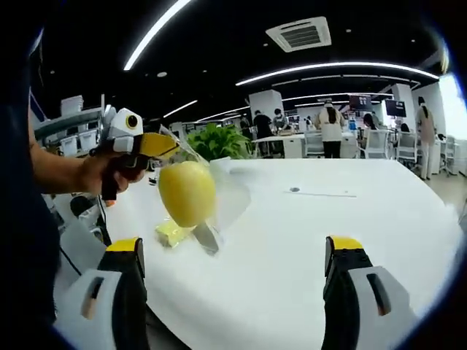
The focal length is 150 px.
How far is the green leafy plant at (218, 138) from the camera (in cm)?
80.2
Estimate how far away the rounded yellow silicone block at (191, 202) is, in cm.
16.4
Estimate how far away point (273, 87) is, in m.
4.883
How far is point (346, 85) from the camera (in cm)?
395.3
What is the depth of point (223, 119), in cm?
539.3
